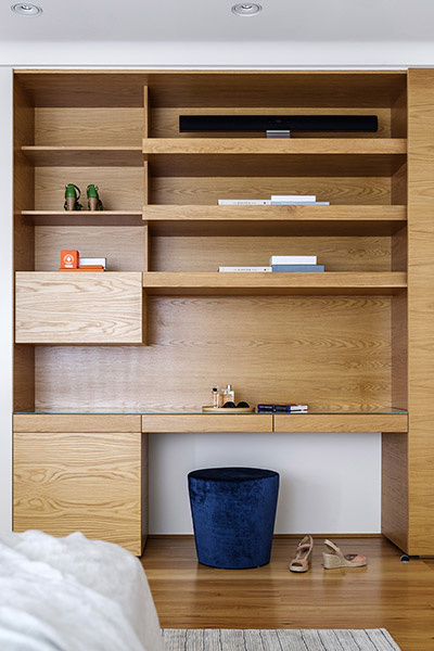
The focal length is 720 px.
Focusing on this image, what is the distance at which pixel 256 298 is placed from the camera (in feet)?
12.8

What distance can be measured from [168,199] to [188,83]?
2.03 ft

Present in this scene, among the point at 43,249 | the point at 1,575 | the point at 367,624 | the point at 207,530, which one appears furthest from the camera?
the point at 43,249

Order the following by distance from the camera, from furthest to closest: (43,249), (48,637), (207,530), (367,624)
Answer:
1. (43,249)
2. (207,530)
3. (367,624)
4. (48,637)

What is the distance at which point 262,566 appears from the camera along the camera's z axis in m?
3.32

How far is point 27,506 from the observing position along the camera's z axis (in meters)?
3.42

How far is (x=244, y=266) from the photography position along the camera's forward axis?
3.90 m

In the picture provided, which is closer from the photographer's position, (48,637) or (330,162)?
(48,637)

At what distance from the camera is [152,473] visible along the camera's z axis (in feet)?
12.8

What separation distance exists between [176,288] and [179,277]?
85mm

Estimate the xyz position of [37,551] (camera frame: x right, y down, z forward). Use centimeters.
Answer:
(-41, 52, 165)

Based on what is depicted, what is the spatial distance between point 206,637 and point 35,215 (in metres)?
2.22

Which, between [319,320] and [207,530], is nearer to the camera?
[207,530]

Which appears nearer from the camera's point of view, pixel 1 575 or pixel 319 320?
pixel 1 575

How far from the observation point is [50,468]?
3.42 m

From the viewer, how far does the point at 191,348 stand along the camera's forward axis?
3896 mm

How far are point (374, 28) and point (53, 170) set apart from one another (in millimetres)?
1803

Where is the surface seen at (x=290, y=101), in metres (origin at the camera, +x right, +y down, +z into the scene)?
(0.39, -1.20, 3.85)

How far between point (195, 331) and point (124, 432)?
76cm

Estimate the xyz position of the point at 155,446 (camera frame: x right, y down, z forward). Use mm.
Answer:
(-334, 659, 3904)

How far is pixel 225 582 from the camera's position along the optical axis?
10.1 feet

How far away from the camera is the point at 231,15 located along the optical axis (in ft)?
10.7

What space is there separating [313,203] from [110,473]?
165cm
